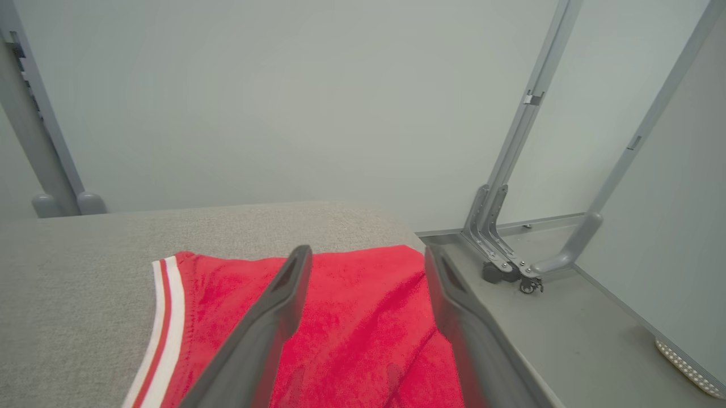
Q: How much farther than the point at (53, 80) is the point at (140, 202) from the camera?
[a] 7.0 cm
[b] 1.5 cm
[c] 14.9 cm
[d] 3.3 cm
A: c
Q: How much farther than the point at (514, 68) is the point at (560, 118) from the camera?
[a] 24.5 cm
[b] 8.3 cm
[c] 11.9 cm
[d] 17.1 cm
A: c
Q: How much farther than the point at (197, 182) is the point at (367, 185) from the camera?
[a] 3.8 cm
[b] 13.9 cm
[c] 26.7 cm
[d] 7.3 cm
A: b
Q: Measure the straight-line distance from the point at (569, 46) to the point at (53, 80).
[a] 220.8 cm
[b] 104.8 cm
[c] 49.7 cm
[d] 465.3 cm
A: b
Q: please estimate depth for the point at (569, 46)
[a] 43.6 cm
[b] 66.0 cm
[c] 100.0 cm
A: b
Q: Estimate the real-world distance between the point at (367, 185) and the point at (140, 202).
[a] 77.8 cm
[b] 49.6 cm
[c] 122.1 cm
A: b
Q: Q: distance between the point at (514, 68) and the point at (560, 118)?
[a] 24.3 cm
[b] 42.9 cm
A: a
